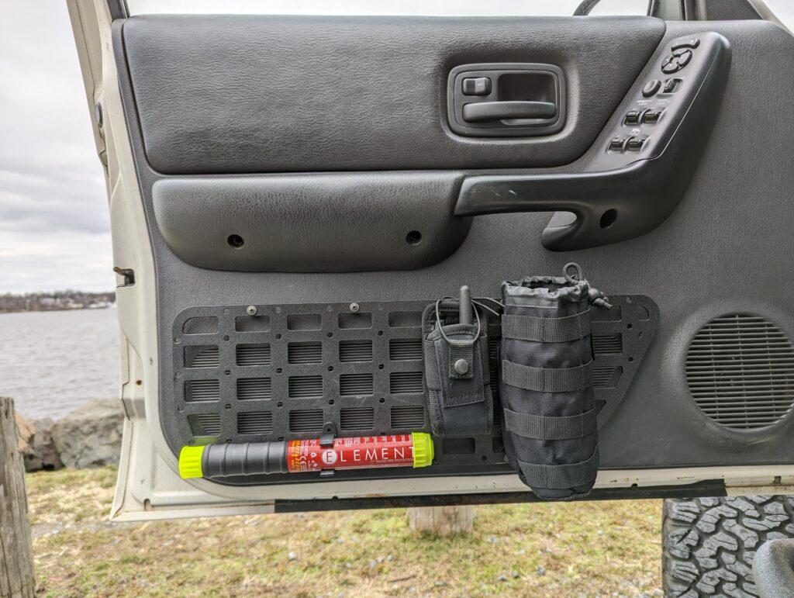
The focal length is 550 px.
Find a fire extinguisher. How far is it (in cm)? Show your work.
Location: (305, 456)
Edge pixels: (179, 463), (432, 449)
Size in pixels = sqrt((432 - 179)^2 + (463 - 449)^2) = 253 px
Actual size: about 30.0 cm
Depth = focal length * actual size / size in pixels = 550 * 30.0 / 253 = 65.2 cm
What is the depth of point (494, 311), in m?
0.68
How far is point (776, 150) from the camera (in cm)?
69.6
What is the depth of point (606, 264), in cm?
69.8
